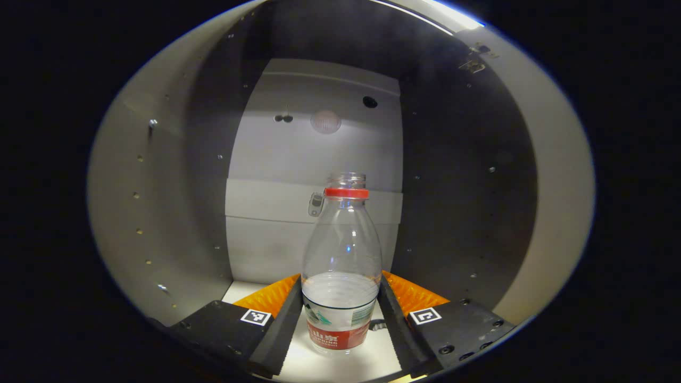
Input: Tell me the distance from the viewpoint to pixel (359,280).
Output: Approx. 0.099m
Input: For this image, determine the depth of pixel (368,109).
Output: Approx. 0.341m
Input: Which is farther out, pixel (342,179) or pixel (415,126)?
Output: Pixel (415,126)
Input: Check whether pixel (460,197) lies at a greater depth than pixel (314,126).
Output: No
